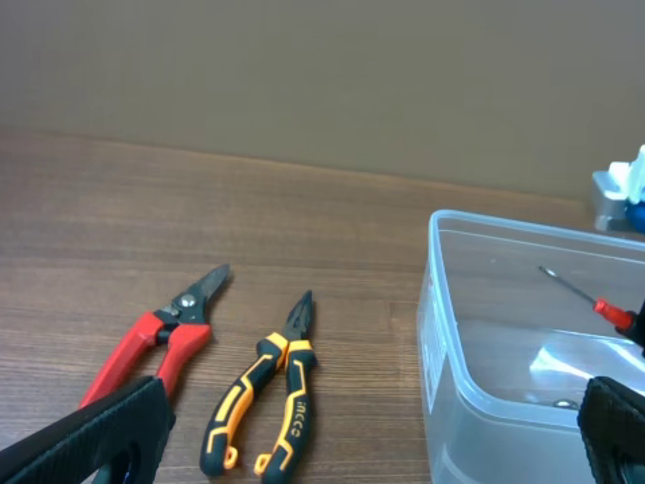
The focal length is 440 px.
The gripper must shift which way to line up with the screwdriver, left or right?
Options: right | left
right
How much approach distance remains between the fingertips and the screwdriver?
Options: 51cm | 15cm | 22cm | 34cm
15cm
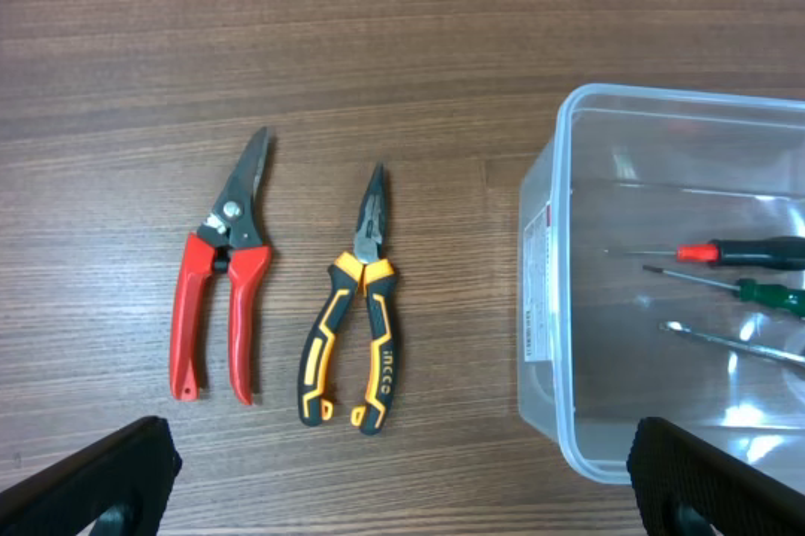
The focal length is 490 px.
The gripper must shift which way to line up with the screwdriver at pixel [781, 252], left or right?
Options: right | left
right
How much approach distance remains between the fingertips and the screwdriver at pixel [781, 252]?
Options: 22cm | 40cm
22cm
